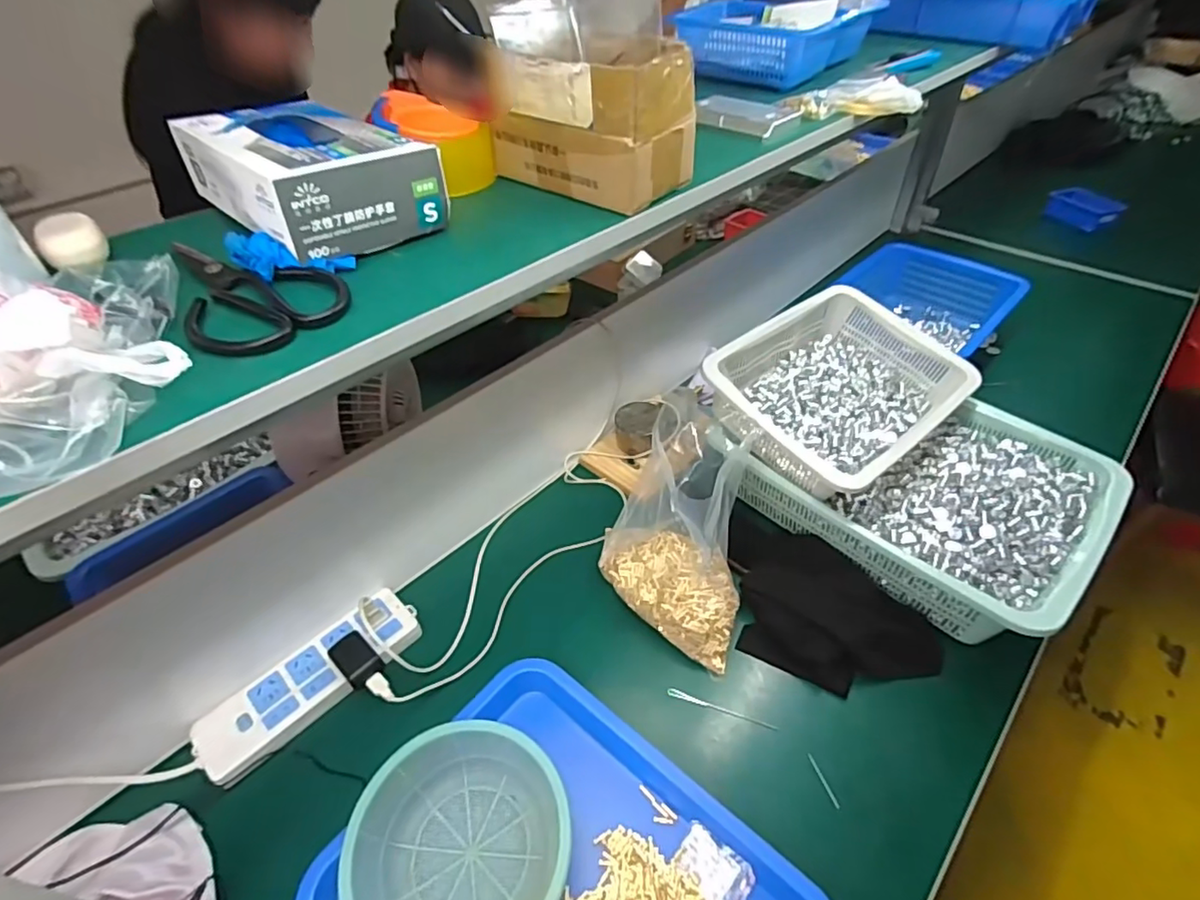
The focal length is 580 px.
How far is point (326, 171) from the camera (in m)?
0.44
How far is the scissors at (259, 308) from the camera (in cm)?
40.5
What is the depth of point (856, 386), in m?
0.71
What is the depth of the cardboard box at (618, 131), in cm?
51.1
